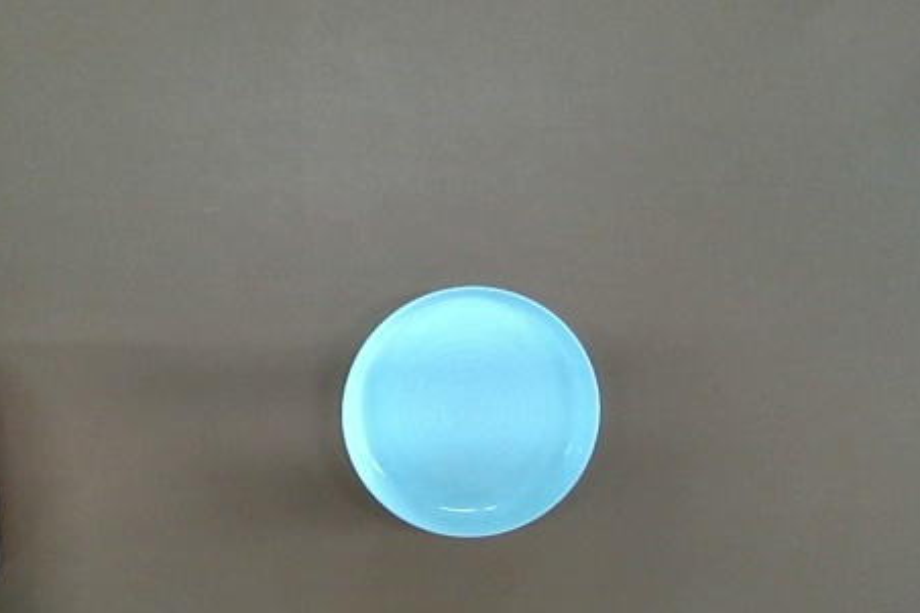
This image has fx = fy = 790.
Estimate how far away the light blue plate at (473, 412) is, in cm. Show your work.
True span ~ 18.5 cm
Edges: (342, 411), (601, 411)
Span in pixels = 601 - 342 = 259 px
Depth = focal length * true span / span in pixels = 790 * 18.5 / 259 = 56.4 cm
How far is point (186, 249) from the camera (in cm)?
55.7
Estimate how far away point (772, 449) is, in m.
0.583
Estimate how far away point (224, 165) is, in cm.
54.8
